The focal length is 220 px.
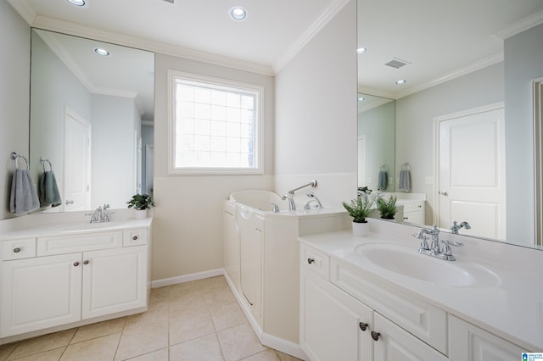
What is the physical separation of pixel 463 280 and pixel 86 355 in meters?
2.31

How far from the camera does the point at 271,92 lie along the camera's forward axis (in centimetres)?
305

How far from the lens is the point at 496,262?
3.22ft

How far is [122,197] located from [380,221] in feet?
8.26

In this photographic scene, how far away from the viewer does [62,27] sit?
2.06 m

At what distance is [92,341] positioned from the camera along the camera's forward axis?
1629 mm

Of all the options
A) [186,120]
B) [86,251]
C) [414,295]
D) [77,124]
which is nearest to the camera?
[414,295]

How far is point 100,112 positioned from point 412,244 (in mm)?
3033

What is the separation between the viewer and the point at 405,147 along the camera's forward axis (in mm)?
1481

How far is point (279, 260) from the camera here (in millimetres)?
1502

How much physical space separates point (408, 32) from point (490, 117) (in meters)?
0.77

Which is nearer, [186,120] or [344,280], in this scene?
[344,280]

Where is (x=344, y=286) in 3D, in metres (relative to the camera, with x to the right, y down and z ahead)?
(0.36, 0.53, 1.07)

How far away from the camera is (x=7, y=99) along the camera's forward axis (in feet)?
5.55

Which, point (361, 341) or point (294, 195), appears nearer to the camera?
point (361, 341)

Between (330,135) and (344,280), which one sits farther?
(330,135)

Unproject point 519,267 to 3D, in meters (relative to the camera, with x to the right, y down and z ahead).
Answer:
(1.06, 0.37, 0.92)

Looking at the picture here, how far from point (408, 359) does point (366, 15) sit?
6.70 feet

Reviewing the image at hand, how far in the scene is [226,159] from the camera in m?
2.91

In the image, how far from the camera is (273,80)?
3.05m

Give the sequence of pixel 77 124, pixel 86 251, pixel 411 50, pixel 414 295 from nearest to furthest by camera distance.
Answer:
pixel 414 295, pixel 411 50, pixel 86 251, pixel 77 124

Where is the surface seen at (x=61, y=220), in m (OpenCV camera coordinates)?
(-2.05, 0.39, 2.11)

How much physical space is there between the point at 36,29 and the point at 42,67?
1.13ft
